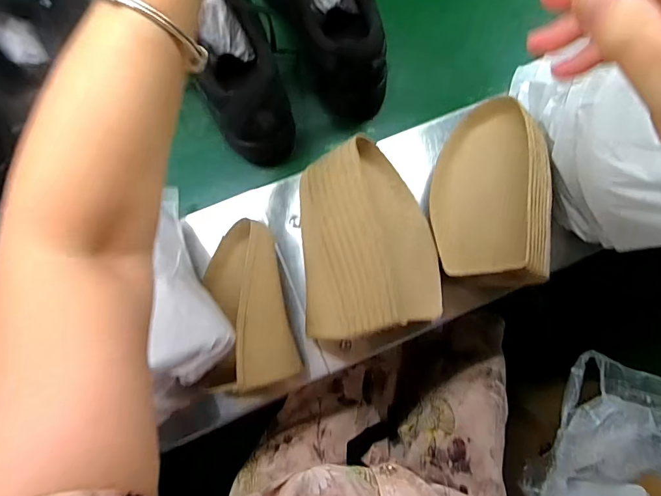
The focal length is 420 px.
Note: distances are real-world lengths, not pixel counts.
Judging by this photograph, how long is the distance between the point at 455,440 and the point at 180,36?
61.9cm

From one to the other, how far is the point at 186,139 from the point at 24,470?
0.440 metres

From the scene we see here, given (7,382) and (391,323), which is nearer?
(7,382)

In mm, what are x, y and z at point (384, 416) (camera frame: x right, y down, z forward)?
(87, 266, 652)

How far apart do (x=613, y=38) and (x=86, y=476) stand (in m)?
0.283

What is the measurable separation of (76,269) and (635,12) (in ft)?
0.881

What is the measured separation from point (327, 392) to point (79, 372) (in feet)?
1.509

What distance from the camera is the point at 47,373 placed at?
19.7cm

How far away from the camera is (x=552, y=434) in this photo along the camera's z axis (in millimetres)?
772

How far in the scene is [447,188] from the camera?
0.465 meters

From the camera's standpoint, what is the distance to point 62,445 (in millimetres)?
188

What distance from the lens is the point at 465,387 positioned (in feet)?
2.147

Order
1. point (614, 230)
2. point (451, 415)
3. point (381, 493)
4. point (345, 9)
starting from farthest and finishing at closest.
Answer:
point (451, 415), point (345, 9), point (614, 230), point (381, 493)

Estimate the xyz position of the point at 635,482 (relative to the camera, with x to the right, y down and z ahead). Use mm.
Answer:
(568, 434, 725)

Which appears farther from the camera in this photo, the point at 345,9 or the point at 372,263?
the point at 345,9

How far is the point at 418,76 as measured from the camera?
57.3 cm

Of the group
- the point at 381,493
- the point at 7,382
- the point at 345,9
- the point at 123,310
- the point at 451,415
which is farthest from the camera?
the point at 451,415

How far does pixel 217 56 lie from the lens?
48.6 cm

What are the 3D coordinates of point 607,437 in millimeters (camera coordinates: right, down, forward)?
(500, 342, 708)

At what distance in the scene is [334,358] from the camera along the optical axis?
479 millimetres

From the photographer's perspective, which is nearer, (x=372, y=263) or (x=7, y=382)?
(x=7, y=382)

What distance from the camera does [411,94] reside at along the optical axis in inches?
22.18

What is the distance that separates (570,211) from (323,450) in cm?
45.4
